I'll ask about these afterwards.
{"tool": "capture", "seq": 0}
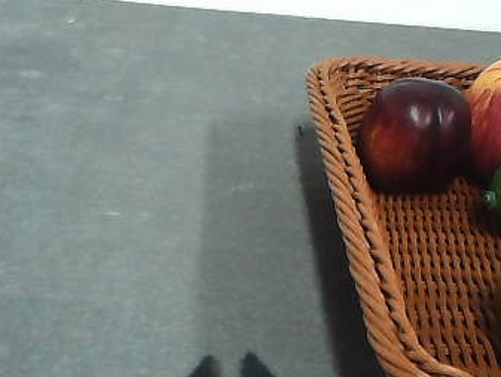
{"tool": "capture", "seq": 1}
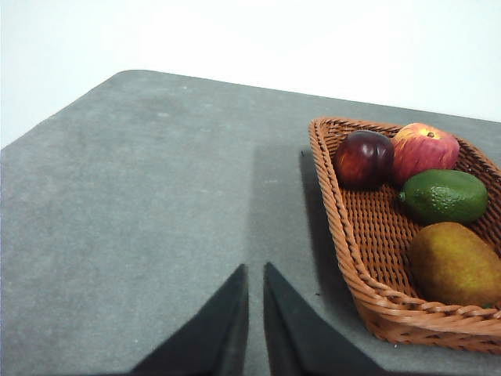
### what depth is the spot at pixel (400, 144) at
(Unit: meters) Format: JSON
{"value_m": 0.384}

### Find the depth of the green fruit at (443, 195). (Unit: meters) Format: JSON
{"value_m": 0.329}

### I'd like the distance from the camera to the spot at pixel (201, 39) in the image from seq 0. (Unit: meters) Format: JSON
{"value_m": 0.629}

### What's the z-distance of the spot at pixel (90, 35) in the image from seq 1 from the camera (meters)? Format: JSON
{"value_m": 0.660}

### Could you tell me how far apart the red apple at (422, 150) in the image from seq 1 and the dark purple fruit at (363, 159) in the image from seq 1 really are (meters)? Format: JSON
{"value_m": 0.063}

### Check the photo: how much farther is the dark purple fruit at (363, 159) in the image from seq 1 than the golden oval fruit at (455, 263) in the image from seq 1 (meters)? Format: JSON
{"value_m": 0.115}

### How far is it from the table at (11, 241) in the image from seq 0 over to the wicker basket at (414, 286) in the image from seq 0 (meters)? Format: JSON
{"value_m": 0.200}

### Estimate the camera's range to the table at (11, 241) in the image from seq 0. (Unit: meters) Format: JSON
{"value_m": 0.336}

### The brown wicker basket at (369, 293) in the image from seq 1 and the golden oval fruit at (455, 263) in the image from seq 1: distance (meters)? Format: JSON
{"value_m": 0.090}

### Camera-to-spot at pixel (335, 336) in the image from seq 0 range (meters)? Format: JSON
{"value_m": 0.300}

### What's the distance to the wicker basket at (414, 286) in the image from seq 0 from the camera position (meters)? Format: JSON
{"value_m": 0.323}

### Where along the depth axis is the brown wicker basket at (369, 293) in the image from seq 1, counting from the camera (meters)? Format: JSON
{"value_m": 0.200}

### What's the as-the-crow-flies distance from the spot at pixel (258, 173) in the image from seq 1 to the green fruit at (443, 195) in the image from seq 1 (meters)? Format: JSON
{"value_m": 0.194}

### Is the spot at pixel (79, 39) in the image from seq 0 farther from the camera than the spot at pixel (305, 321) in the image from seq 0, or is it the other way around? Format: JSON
{"value": "spot at pixel (79, 39) in the image from seq 0"}

